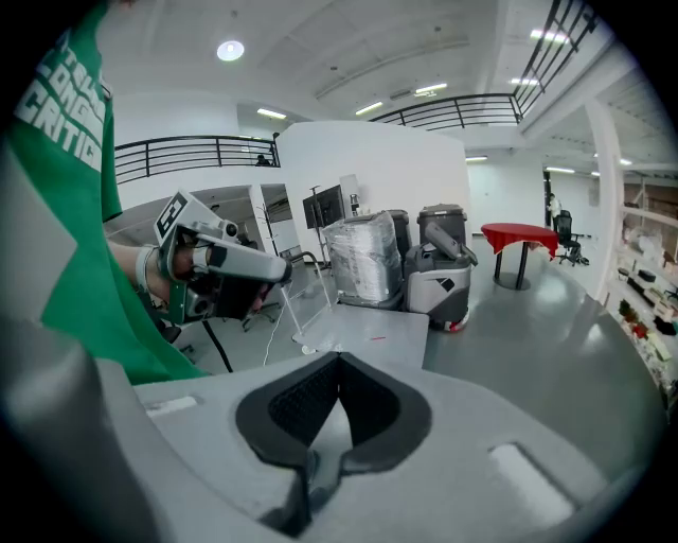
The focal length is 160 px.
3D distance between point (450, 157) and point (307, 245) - 3.60 m
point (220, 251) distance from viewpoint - 0.14 m
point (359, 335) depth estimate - 1.25 m
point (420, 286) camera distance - 1.26 m
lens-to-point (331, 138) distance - 2.63 m
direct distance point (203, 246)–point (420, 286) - 1.40 m
